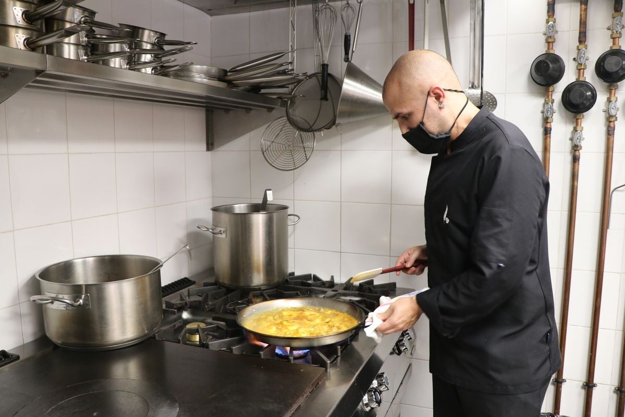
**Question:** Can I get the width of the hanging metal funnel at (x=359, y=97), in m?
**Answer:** 0.19 m

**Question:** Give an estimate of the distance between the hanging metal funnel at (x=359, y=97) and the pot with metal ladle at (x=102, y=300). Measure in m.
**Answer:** 1.19 m

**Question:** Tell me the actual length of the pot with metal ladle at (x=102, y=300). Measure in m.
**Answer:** 0.45 m

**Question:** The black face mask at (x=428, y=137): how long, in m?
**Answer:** 0.21 m

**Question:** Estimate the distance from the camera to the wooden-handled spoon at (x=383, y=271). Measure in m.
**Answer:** 2.28 m

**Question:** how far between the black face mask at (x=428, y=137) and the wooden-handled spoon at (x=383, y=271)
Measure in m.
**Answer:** 0.49 m

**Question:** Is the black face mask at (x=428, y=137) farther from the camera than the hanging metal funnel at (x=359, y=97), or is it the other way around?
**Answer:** the hanging metal funnel

